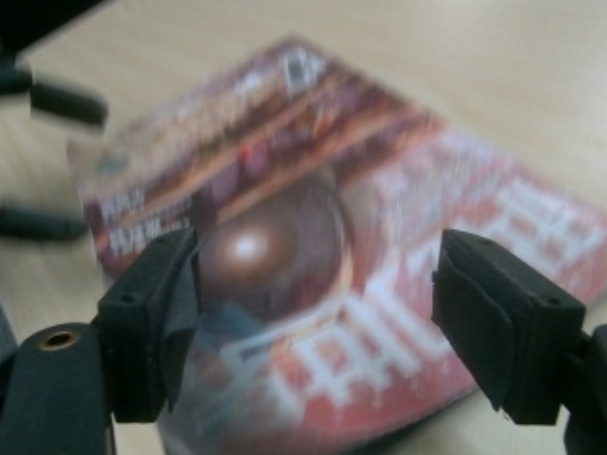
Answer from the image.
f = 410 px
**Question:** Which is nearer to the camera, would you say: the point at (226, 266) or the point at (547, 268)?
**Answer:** The point at (547, 268).

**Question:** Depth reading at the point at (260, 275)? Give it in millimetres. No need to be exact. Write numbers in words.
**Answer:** One hundred eighty-five millimetres.

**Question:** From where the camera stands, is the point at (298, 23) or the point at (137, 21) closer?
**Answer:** The point at (298, 23).

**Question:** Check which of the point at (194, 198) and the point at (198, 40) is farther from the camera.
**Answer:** The point at (198, 40).

